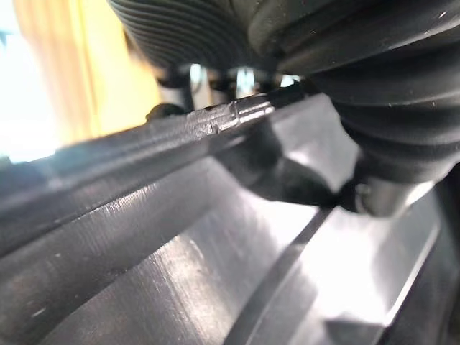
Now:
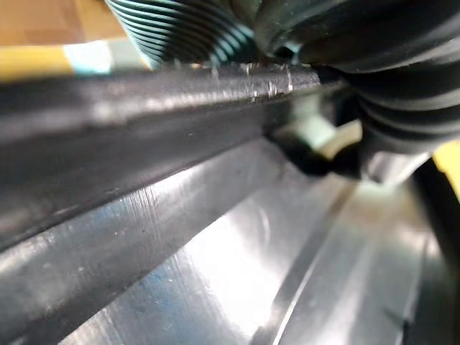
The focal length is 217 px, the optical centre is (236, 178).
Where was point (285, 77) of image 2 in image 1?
moved
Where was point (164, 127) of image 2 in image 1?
moved
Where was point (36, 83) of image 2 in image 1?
on the gripper
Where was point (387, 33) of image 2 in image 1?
on the gripper
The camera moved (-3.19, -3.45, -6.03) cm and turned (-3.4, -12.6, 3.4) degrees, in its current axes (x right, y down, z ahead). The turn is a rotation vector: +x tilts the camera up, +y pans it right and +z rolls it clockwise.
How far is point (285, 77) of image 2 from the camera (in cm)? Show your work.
In image 1: it moved, so can't triangulate
Depth by eye: about 6.0 cm
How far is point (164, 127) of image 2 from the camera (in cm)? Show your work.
In image 1: it moved, so can't triangulate
Depth by eye: about 4.8 cm
